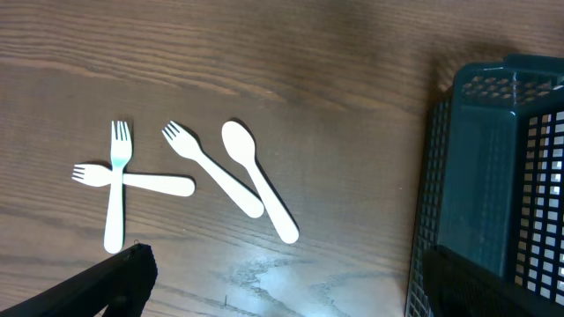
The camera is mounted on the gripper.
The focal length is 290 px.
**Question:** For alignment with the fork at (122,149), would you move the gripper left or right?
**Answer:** Left

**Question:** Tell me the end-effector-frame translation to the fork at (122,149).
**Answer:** Left: 201 mm, down: 72 mm, forward: 251 mm

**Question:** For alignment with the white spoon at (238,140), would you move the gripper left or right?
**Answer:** Left

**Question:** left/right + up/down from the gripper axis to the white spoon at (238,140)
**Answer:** Left: 55 mm, down: 60 mm

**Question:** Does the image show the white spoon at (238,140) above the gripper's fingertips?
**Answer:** Yes

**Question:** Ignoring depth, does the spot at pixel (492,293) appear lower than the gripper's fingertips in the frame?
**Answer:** Yes

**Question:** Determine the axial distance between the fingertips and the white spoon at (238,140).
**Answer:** 249 mm

